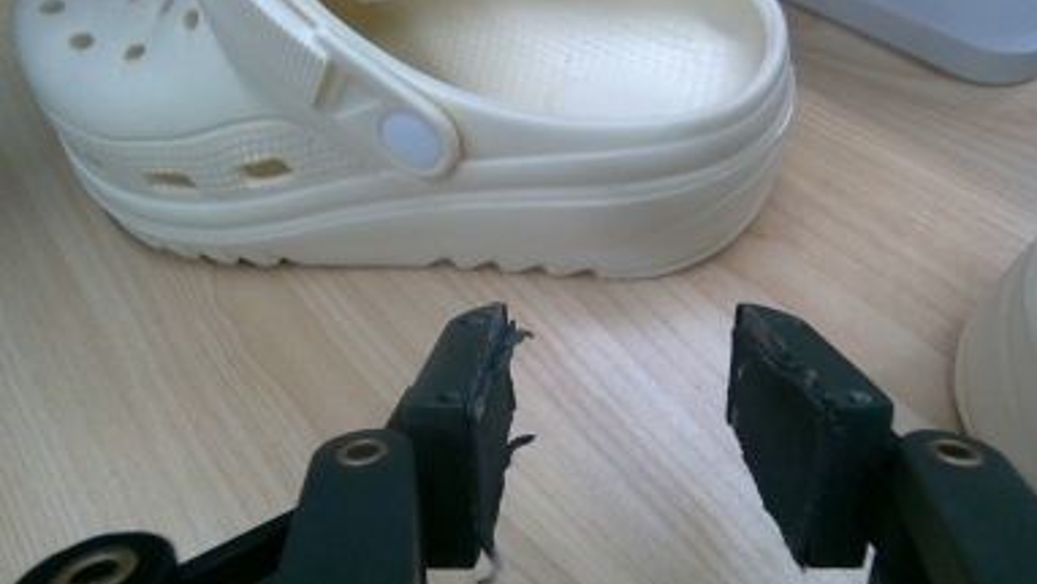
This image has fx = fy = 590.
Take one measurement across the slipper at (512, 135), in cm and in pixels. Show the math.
True size ≈ 21.5 cm
Endpoints: (61, 135), (780, 135)
Size in pixels = 780 - 61 = 719 px
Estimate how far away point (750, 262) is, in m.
0.18
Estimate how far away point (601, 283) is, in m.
0.18
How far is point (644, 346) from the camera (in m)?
0.17
